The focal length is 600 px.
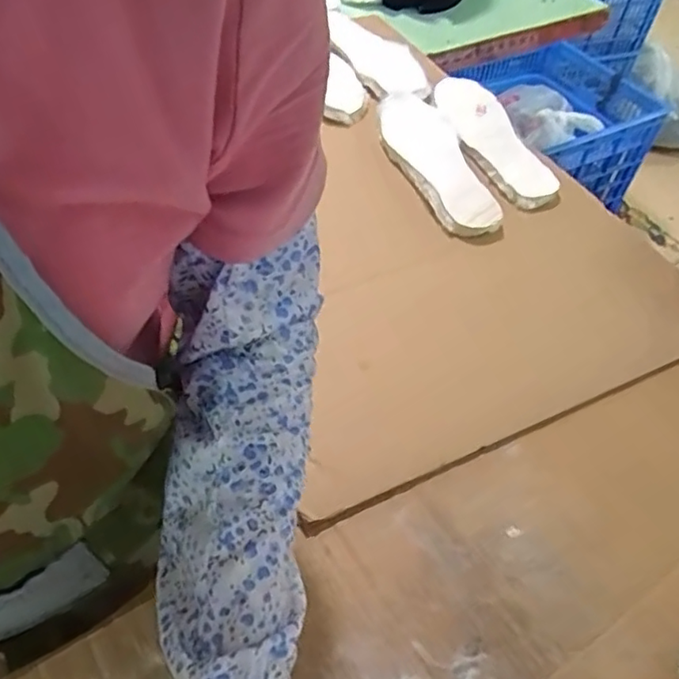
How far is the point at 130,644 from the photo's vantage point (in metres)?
0.381

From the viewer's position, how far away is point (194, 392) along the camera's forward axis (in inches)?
14.09

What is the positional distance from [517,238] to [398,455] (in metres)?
0.414

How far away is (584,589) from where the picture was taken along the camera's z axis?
0.454 m

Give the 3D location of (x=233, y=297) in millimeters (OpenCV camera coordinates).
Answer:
(-55, -21, 310)

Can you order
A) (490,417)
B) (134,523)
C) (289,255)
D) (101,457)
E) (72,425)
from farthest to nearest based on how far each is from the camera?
(490,417), (134,523), (289,255), (101,457), (72,425)

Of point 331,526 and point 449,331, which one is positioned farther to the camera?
point 449,331

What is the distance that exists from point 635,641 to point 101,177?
18.21 inches

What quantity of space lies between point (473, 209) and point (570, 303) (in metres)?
0.175

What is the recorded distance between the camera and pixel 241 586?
311 mm

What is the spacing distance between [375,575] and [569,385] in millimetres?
463

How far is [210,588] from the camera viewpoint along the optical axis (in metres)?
0.313

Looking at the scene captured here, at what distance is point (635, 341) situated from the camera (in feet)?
2.322

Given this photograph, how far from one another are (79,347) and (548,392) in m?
0.734

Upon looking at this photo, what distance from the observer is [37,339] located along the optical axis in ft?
0.657

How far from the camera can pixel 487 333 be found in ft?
2.897

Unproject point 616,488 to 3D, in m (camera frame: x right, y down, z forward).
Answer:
(0.231, 0.124, 0.502)

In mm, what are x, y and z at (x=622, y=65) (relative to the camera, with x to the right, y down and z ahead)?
(857, -831, 1828)

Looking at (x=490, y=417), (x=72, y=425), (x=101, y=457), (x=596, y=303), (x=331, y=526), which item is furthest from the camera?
(x=490, y=417)

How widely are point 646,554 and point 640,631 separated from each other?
60mm

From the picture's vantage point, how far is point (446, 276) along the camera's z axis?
35.60 inches

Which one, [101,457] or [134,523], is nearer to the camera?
[101,457]

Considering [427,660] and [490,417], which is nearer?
[427,660]
